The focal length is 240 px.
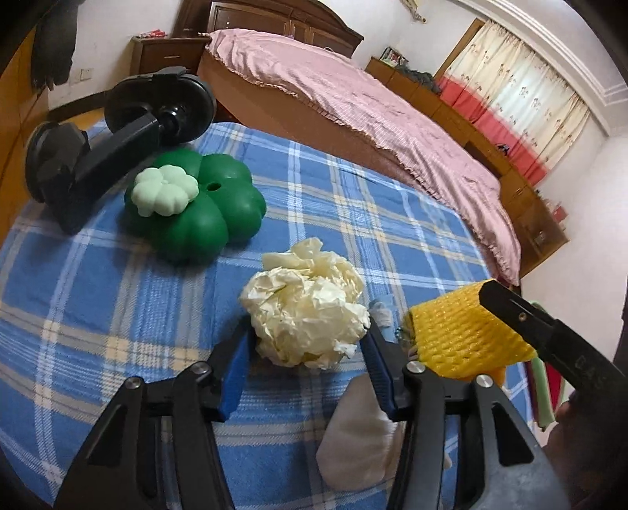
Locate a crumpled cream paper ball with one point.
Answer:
[306, 314]

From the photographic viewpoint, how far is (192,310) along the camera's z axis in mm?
117

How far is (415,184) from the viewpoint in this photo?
689 mm

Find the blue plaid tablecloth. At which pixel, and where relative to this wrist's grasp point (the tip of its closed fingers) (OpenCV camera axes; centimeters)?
[118, 314], offset (-10.2, -0.6, -3.6)

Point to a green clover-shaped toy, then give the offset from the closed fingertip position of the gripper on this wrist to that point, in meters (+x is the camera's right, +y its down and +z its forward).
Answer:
[196,208], offset (-0.063, -0.063, -0.010)

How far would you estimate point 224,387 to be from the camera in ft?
0.228

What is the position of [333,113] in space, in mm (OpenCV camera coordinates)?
(77, -520, 747)

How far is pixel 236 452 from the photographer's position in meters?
0.084

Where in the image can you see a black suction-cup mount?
[98,157]

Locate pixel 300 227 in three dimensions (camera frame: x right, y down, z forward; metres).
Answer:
(-0.008, -0.025, 0.186)

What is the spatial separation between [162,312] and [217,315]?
3.1 cm

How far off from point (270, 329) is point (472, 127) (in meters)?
3.209

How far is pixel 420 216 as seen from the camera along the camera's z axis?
11.39 inches

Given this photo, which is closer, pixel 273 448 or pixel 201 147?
pixel 273 448

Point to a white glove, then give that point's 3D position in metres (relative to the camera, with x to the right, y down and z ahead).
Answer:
[361, 439], at (0.021, 0.076, 0.079)

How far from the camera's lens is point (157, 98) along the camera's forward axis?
0.431ft

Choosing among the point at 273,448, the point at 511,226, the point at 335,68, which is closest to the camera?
the point at 273,448

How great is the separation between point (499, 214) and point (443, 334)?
2.872ft

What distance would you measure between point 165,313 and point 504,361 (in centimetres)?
19.8

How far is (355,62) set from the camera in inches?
91.34

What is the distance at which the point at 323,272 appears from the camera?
0.120m

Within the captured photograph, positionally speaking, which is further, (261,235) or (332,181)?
(332,181)
